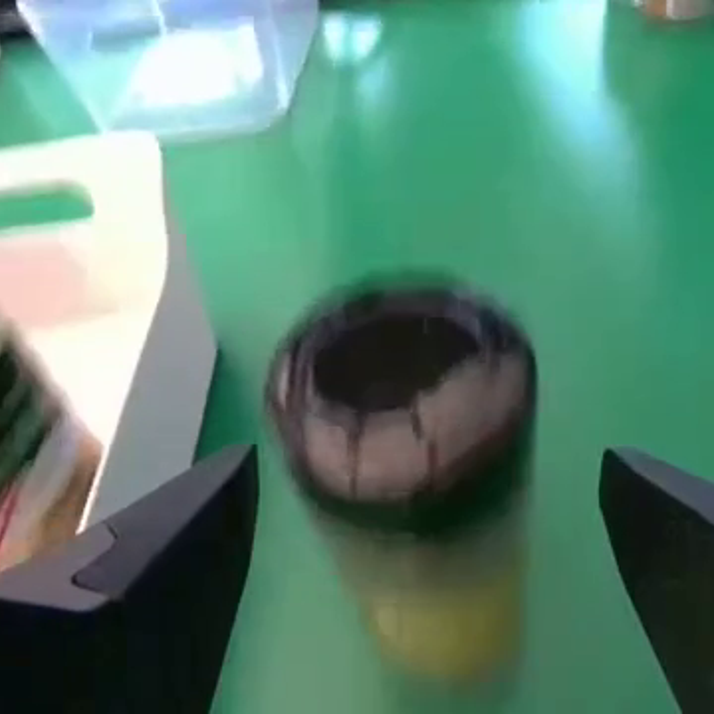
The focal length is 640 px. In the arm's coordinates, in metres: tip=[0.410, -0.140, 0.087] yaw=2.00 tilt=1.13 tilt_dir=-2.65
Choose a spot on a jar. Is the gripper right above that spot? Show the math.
Jar: at (401, 429)
Spot straight below the gripper: (414, 475)
Error right in the image ≈ -0.001 m
Error up in the image ≈ 0.000 m
Image right, in the arm's axes = (cos(yaw), sin(yaw)) = (cos(2.00), sin(2.00)) = (-0.416, 0.909)
Image up, in the arm's axes = (-sin(yaw), cos(yaw)) = (-0.909, -0.416)
Move = error right × image right + error up × image up = -0.001 × (-0.416, 0.909) + 0.000 × (-0.909, -0.416) = (0.000, -0.001) m
Goal = tip + move = (0.410, -0.140) + (0.000, -0.001) = (0.410, -0.141) m
Length of the move = √(0.000² + (-0.001)²) = 0.001 m
Lined up (within 0.02 m)? 0.001 < 0.02, so yes
